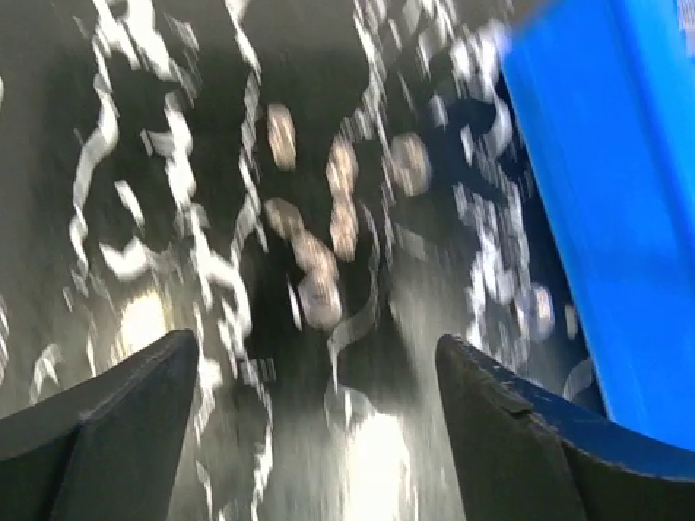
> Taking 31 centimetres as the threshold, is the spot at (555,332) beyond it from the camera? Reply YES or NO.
NO
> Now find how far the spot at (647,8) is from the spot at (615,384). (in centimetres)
12.6 centimetres
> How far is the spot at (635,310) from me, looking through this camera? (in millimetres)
177 millimetres
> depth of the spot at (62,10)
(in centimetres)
19.7 centimetres
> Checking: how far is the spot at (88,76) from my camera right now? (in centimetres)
19.8 centimetres
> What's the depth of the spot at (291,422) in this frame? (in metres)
0.204 metres
